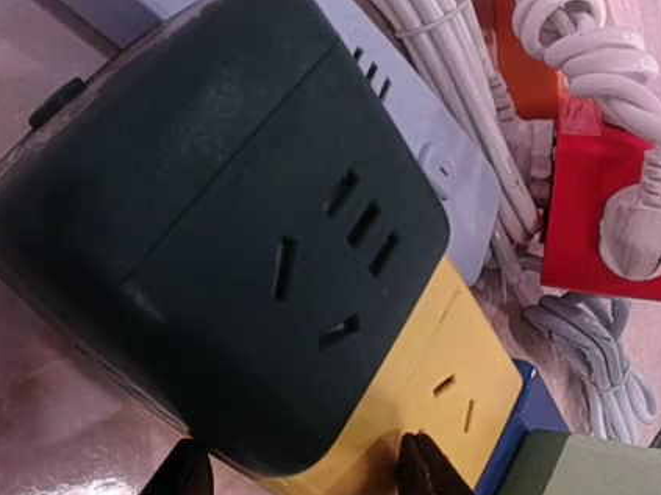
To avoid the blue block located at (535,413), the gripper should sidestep left.
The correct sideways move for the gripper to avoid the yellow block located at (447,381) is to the left.
